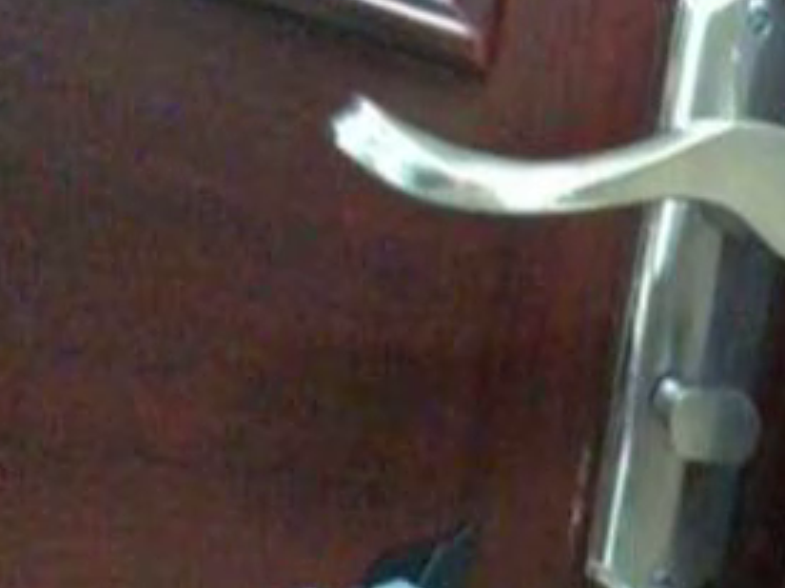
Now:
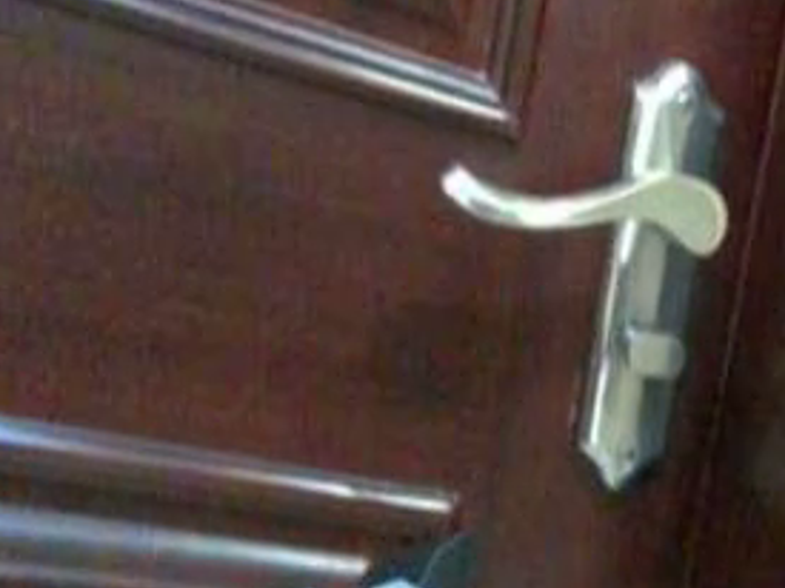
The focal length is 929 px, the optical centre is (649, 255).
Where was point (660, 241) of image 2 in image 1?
[717, 237]
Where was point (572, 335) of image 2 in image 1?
[575, 393]
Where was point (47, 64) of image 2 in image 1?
out of view
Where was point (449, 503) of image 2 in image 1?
out of view
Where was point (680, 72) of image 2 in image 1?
out of view
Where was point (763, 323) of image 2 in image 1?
out of view
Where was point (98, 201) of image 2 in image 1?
out of view
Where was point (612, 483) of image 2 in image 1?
out of view
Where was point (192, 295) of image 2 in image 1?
out of view
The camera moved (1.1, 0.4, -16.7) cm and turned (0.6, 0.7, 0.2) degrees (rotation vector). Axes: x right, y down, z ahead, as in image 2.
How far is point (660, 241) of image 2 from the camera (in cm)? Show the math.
Match in image 1: (717, 237)
Lens distortion: small
Without the rotation = (717, 237) rotated by (-0.6, -0.7, -0.2) degrees = (706, 247)
Shift in x = 706 - 660 = 46 px
Pixels from centre = 706 - 649 = 57 px
Depth = (focal length * move right - pixels from centre * move ahead) / shift = (929 * 1.1 - 57 * (-16.7)) / 46 = (1021.9 - (-951.9)) / 46 = 1973.8 / 46 = 42.9 cm
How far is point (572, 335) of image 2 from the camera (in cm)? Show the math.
Match in image 1: (575, 393)
Lens distortion: small, but non-square pixels can throw off triangulation
Depth ~ 43.6 cm
